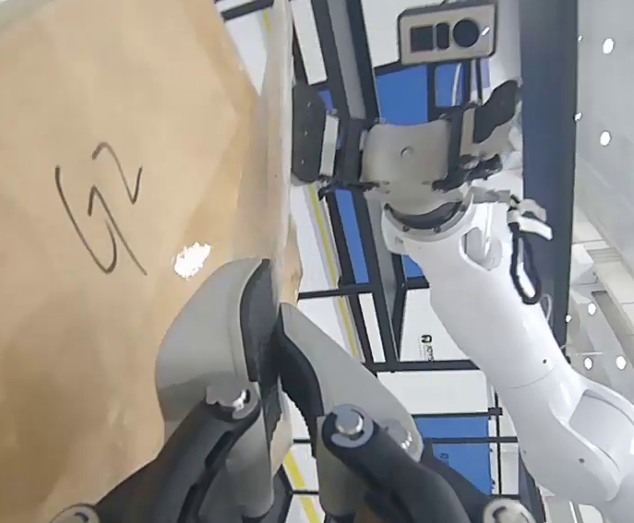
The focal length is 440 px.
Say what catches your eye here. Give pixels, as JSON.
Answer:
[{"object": "tape", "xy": [277, 70]}]

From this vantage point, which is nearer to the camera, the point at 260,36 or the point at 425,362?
the point at 425,362

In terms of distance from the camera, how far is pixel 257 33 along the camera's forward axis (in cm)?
256.7

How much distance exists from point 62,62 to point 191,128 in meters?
0.08

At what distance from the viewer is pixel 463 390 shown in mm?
3559

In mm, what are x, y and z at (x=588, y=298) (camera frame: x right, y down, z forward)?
(3274, 441, 5332)

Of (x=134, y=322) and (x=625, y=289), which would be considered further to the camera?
(x=625, y=289)

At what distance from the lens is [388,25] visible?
2.66 meters

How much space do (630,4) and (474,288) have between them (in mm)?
5768

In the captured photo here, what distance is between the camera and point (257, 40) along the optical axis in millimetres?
2561

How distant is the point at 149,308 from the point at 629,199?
623.6cm

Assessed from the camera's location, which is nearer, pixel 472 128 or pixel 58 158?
pixel 58 158

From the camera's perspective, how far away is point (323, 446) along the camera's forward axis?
83 millimetres

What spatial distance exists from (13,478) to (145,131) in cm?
12.9

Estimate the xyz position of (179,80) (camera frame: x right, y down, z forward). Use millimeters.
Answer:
(-62, -81, 202)

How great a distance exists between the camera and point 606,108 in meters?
5.18

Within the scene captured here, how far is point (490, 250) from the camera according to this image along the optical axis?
382 millimetres

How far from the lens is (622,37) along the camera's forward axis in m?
4.77
